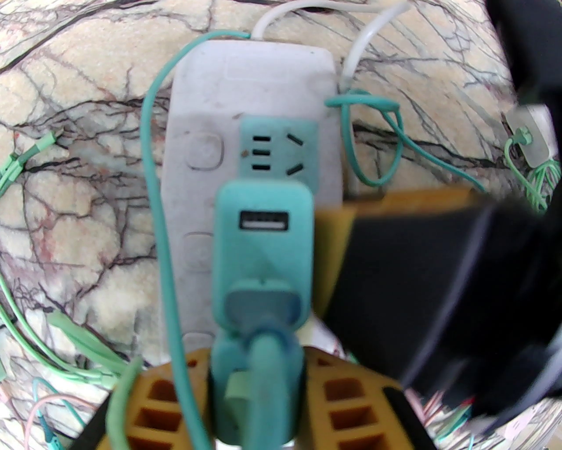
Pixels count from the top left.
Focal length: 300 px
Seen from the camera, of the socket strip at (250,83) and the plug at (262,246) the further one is the socket strip.
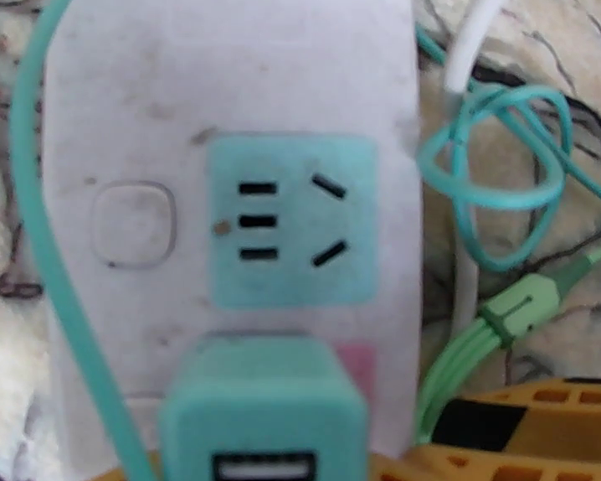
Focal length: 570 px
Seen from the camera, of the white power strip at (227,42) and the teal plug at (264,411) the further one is the white power strip.
